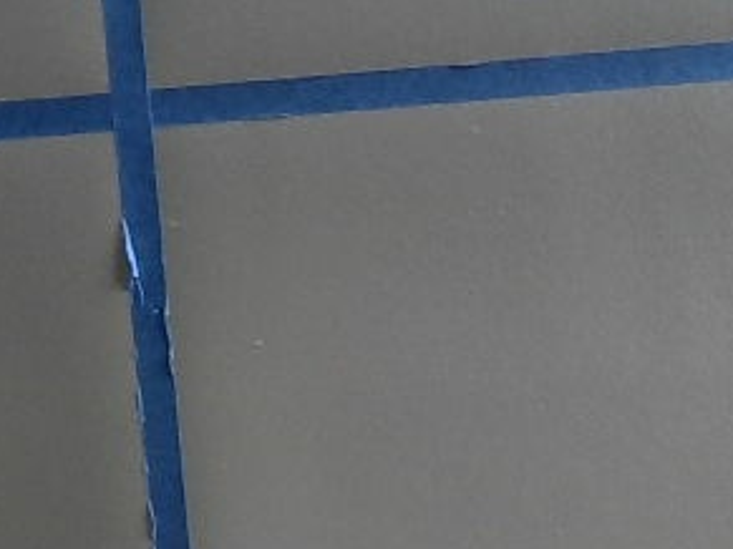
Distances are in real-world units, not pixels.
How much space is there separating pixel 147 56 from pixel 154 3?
14mm

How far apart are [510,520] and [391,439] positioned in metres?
0.040

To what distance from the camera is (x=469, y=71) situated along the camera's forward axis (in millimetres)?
322

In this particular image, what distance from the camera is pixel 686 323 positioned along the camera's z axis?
31.9cm

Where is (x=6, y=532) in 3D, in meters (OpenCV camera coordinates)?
(-0.099, 0.072, 0.323)

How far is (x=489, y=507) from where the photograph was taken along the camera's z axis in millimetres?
320

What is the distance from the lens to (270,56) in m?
0.325

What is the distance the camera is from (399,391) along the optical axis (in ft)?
1.053

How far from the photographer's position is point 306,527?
32.1 cm

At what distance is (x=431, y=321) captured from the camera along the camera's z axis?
0.321 m

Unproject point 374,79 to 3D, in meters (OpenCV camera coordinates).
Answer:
(0.002, -0.053, 0.323)

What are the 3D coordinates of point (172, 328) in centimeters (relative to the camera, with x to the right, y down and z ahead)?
(-5.3, 1.5, 32.3)

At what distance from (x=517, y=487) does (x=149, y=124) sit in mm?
142

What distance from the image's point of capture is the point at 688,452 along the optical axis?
0.318 metres

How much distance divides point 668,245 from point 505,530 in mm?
91

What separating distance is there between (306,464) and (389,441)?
0.078ft

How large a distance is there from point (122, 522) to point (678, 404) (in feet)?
0.519

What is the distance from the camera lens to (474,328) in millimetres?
320
